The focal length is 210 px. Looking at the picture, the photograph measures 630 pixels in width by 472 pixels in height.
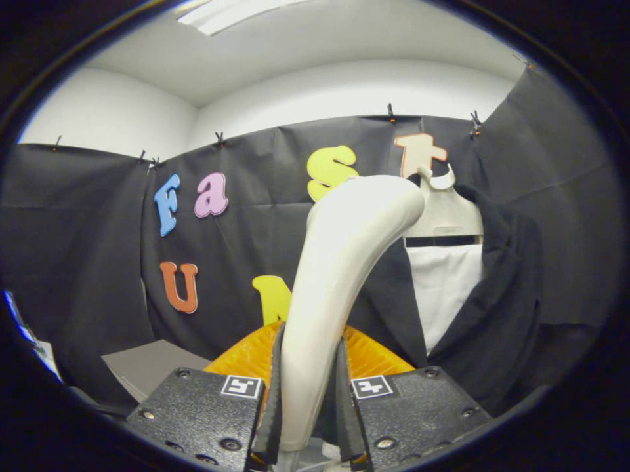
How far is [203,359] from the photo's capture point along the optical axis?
1.658ft

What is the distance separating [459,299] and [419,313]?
6.1 centimetres

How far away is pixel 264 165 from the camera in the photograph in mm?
808

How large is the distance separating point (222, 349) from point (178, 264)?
0.542m

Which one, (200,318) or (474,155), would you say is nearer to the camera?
(474,155)

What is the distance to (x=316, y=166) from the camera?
29.05 inches

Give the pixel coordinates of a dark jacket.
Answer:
(503, 294)

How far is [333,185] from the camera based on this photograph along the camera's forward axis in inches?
28.14

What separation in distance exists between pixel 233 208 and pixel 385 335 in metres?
0.778

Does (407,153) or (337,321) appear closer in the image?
(337,321)

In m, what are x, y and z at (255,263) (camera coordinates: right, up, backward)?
(-0.225, -0.118, -0.777)

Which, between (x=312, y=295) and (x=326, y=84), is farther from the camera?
(x=326, y=84)

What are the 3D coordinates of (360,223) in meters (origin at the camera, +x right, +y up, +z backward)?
(0.027, 0.009, -0.124)

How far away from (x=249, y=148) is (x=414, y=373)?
0.986 meters

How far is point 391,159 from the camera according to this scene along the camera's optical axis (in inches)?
26.46

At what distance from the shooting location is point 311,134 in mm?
764

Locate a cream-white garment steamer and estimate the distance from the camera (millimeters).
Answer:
(338,262), 117 millimeters

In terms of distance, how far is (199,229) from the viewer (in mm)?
870

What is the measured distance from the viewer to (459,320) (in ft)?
0.685

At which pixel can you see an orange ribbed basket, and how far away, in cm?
(243, 357), 8.6 cm

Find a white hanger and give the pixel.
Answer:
[444,210]
